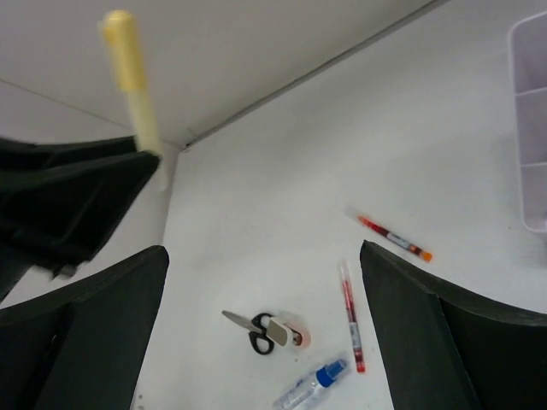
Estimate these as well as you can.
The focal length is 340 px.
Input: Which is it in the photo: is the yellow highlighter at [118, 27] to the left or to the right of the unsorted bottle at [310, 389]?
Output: Left
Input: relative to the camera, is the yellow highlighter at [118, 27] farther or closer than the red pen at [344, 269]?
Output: Closer
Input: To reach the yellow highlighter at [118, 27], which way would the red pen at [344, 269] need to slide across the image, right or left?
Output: Left
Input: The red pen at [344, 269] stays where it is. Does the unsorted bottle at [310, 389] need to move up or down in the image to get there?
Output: Up
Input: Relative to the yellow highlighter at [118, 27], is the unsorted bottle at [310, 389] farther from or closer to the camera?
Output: Farther
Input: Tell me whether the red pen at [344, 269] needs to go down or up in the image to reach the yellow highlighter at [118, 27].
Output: Up
